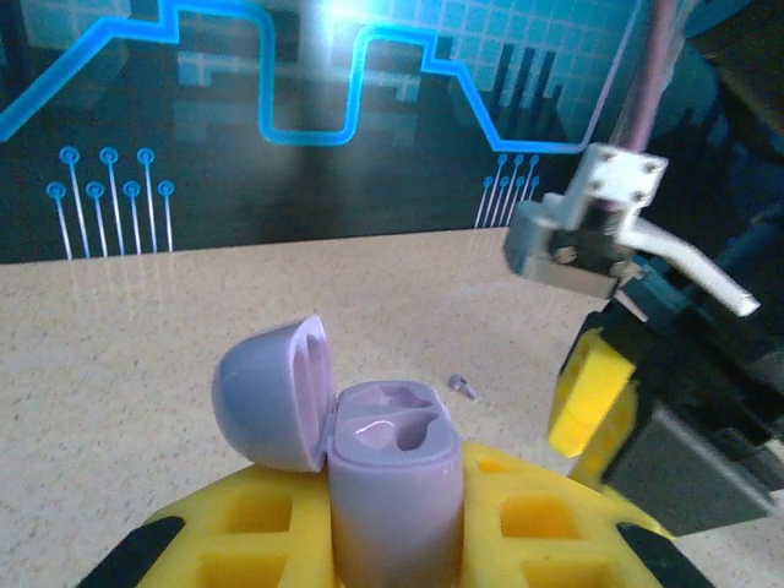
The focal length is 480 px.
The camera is 330 millimetres above the table.
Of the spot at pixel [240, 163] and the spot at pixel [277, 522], the spot at pixel [277, 522] is higher.
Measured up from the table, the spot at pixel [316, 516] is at 270 millimetres.
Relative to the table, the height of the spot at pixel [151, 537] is 269 millimetres.
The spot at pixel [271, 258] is 0 millimetres above the table.
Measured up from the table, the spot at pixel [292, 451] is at 275 millimetres.
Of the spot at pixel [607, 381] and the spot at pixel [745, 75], the spot at pixel [745, 75] is higher.
